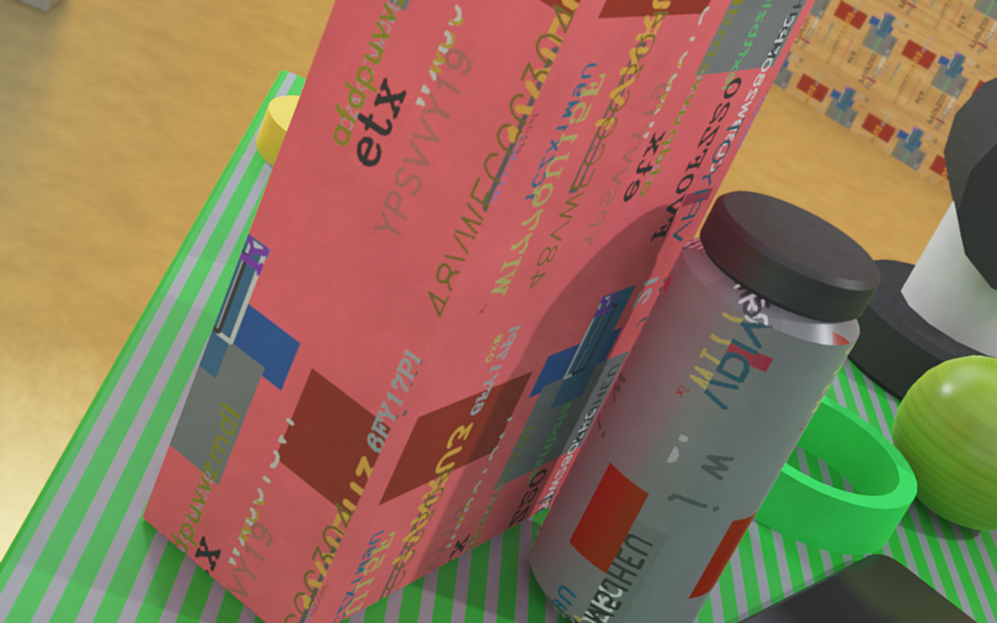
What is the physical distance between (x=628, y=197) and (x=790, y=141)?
3.237 m

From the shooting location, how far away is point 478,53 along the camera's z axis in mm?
396

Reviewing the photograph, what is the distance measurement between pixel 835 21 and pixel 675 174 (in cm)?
357.2

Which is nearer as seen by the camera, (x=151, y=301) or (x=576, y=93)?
(x=576, y=93)

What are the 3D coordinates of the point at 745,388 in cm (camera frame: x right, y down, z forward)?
(7.3, 2.3, 47.9)

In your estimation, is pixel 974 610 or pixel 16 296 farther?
pixel 16 296

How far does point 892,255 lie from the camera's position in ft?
10.514

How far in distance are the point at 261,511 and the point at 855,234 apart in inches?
113.37

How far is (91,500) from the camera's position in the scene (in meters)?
0.486

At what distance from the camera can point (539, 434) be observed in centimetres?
53.1

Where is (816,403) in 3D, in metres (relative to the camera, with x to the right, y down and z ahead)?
(0.098, 0.028, 0.495)

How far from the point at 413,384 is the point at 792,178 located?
9.984 feet

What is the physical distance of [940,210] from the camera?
3631mm

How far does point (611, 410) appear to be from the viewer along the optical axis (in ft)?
1.675

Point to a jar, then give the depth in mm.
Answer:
(703,413), 485 mm

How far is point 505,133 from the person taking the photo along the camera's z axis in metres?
0.396

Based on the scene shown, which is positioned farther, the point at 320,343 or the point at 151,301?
the point at 151,301

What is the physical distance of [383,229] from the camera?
0.421 meters
